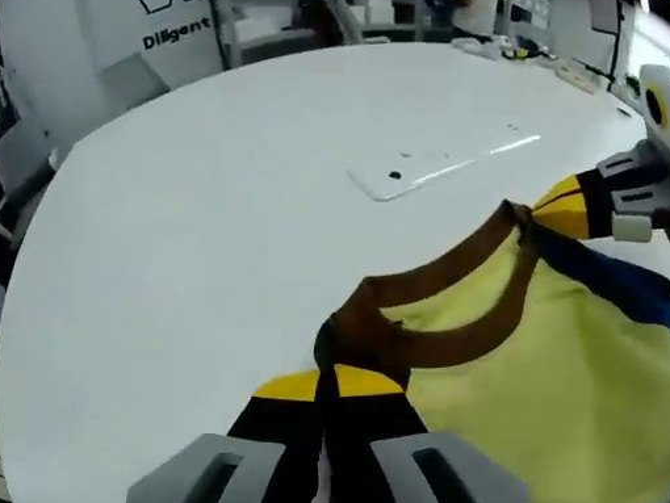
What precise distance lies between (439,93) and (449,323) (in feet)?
1.237

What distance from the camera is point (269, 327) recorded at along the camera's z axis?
0.147m

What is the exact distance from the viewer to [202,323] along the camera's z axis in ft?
0.489

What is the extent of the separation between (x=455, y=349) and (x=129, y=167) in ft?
1.316

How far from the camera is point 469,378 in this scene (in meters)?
0.117

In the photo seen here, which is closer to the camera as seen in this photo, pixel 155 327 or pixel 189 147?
pixel 155 327

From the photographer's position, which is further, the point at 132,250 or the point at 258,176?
the point at 258,176

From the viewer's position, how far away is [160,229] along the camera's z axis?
0.202 meters

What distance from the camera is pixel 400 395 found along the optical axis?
82mm

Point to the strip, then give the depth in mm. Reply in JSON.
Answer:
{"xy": [446, 166], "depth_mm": 234}

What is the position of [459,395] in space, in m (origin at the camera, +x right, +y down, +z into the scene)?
(0.060, 0.070, 0.112)

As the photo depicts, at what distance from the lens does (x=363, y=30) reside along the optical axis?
1583mm

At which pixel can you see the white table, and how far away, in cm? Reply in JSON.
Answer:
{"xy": [202, 231], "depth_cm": 19.7}

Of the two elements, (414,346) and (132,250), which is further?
(132,250)

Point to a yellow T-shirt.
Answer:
[557,376]

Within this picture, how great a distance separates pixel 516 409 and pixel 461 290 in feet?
0.251

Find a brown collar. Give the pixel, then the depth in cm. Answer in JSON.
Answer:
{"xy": [452, 349], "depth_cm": 12.6}

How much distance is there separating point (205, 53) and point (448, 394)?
2.416 metres

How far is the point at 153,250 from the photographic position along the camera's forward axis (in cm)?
18.8

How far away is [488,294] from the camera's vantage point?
0.144 m

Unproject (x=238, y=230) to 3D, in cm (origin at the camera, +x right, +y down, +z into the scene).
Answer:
(-7.0, -1.5, 19.5)
